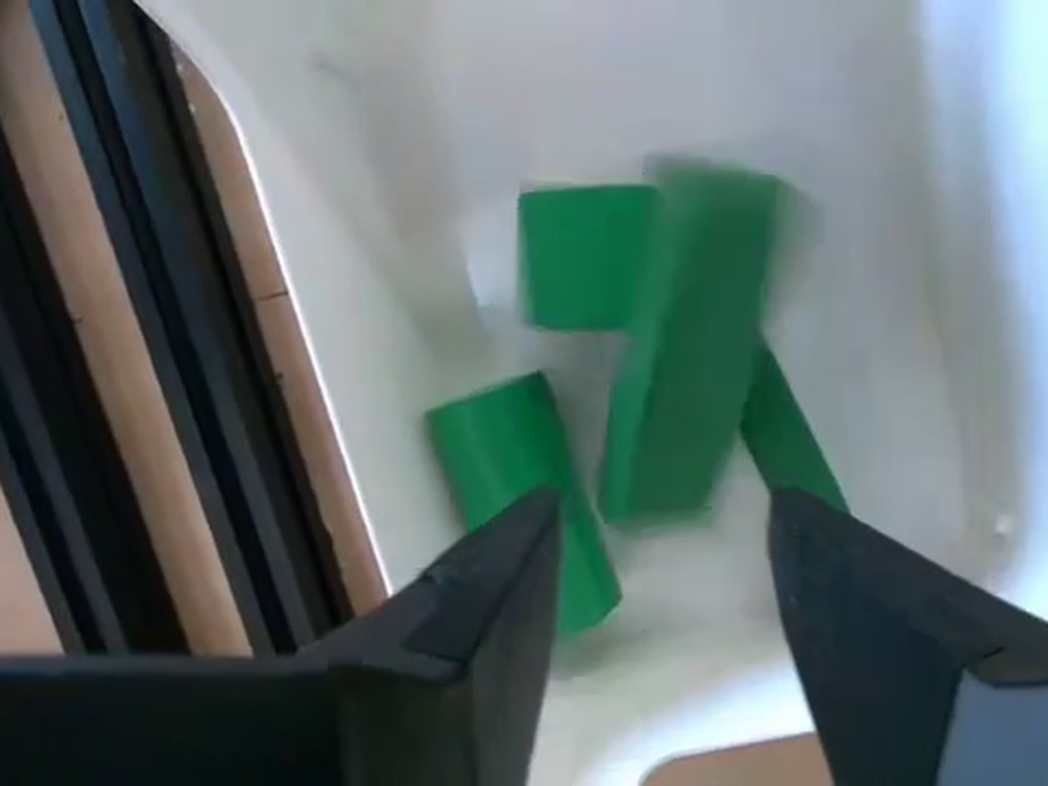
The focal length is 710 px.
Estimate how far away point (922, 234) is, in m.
0.17
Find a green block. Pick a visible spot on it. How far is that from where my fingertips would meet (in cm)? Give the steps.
Where the fingertips would meet: pixel (677, 523), depth: about 11.0 cm
Green block: pixel (586, 225), depth: about 15.0 cm
Ahead = object depth - fingertip depth = 15.0 - 11.0 = 4.0 cm
Right of the fingertips: about -1.6 cm
Down from the fingertips: about -5.6 cm
Distance = sqrt(ahead^2 + right^2 + down^2) = sqrt(4.0^2 + (-1.6)^2 + (-5.6)^2) = 7.1 cm
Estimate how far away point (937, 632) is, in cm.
6.4
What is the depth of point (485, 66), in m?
0.18
